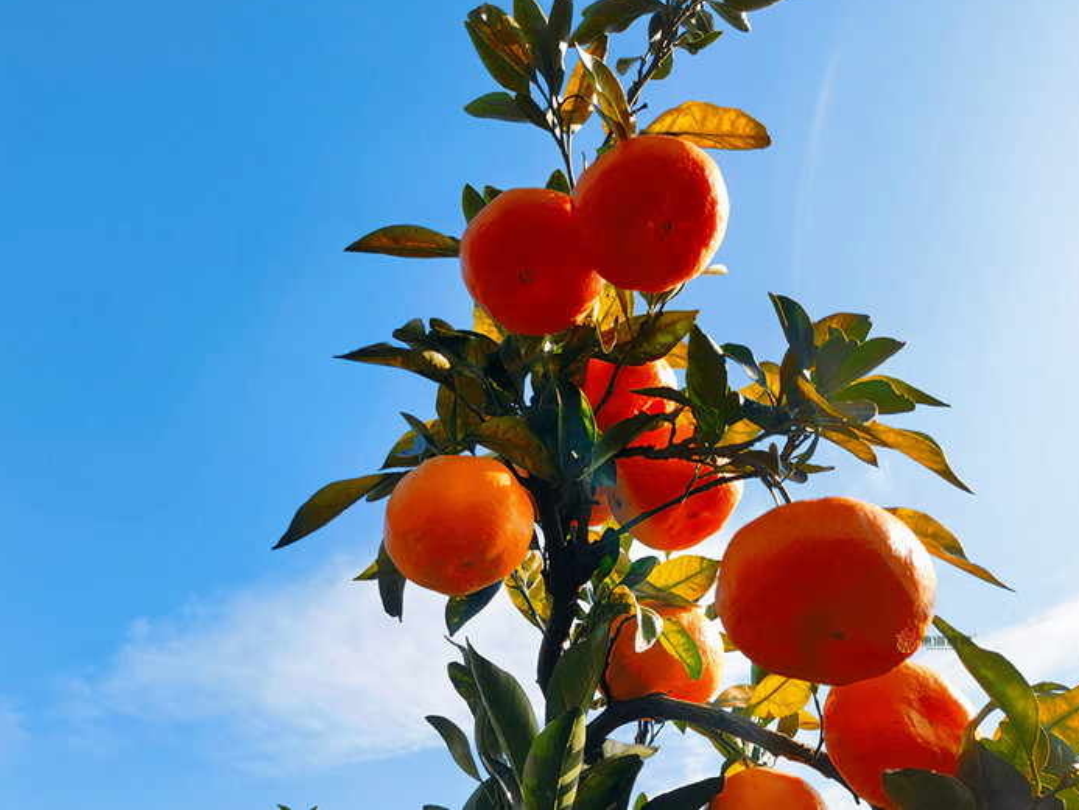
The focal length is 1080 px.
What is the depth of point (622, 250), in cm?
41.8
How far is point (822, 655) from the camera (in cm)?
37.1
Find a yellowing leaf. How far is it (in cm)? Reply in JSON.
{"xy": [710, 126], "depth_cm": 49.7}
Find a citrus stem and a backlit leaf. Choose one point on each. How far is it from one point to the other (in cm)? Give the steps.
Citrus stem: at (706, 720), depth: about 44.9 cm
Backlit leaf: at (998, 684), depth: about 38.0 cm
Difference in the image plane: about 10.0 cm
Depth difference = 44.9 - 38.0 = 6.9 cm
Straight-line distance = sqrt(difference in the image plane^2 + depth difference^2) = sqrt(10.0^2 + 6.9^2) = 12.1 cm
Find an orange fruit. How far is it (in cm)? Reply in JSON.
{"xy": [825, 591], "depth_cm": 36.7}
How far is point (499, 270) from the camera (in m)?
0.443
